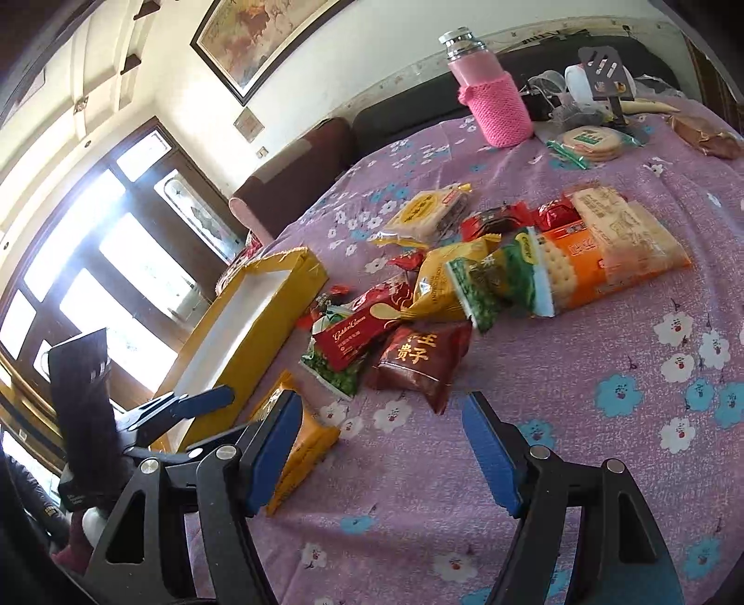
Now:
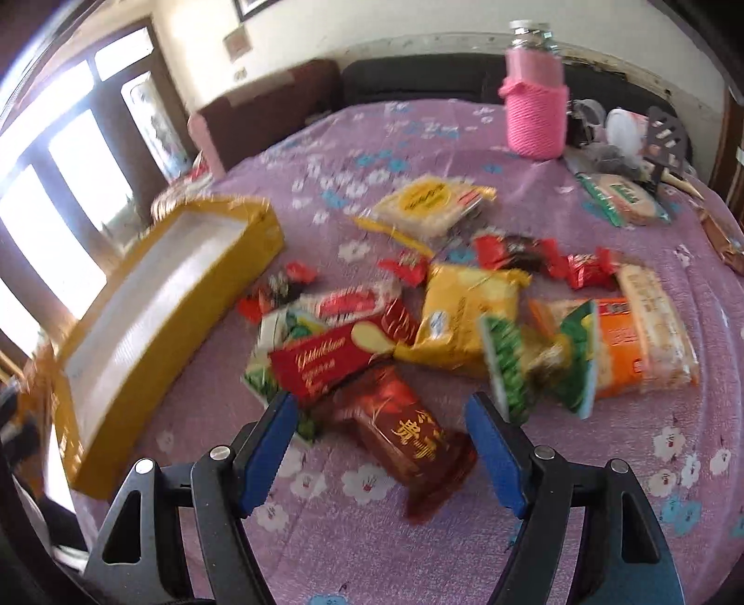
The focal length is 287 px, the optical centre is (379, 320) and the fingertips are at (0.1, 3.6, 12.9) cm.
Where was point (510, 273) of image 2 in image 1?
[483, 237]
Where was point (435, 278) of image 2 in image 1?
[425, 260]
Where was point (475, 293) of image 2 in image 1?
[450, 257]
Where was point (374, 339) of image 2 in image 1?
[387, 312]
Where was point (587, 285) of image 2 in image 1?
[558, 224]
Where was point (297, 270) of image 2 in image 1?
[338, 289]
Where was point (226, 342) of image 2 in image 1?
[291, 354]
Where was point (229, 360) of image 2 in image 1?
[293, 363]
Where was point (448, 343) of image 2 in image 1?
[430, 294]
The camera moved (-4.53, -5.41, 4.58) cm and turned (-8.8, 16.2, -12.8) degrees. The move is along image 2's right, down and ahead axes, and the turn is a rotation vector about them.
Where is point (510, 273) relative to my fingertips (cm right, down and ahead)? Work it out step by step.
In image 1: (483, 237)
Lens distortion: small
Corrected for the turn = (483, 237) rotated by (8.8, -16.2, 12.8) degrees = (421, 211)
Shift in x = 421 - 510 = -89 px
Pixels from centre = 421 - 379 = 42 px
Depth = (focal length × move right - pixels from centre × move ahead) / shift = (287 × (-4.53) - 42 × 4.58) / (-89) = (-1300.11 - 192.36) / (-89) = -1492.47 / (-89) = 16.8 cm
Right of the camera ≈ 8.3 cm
Down from the camera ≈ -3.0 cm
Offset = (right, down, depth) - fingertips = (8.3, -3.0, 16.8) - (0.1, 3.6, 12.9) = (8.2, -6.6, 3.9) cm
Is that point where the fingertips would close? no
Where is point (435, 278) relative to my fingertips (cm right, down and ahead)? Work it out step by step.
In image 1: (425, 260)
Lens distortion: small
Corrected for the turn = (425, 260) rotated by (8.8, -16.2, 12.8) degrees = (362, 216)
Shift in x = 362 - 435 = -73 px
Pixels from centre = 362 - 379 = -17 px
Depth = (focal length × move right - pixels from centre × move ahead) / shift = (287 × (-4.53) - (-17) × 4.58) / (-73) = (-1300.11 - (-77.86)) / (-73) = -1222.25 / (-73) = 16.7 cm
Right of the camera = (x - centre x) × depth / focal length = (435 - 379) × 16.7 / 287 = 3.3 cm
Down from the camera = (y - centre y) × depth / focal length = (278 - 320) × 16.7 / 287 = -2.4 cm
Offset = (right, down, depth) - fingertips = (3.3, -2.4, 16.7) - (0.1, 3.6, 12.9) = (3.2, -6.0, 3.8) cm
Is that point where the fingertips would close? no
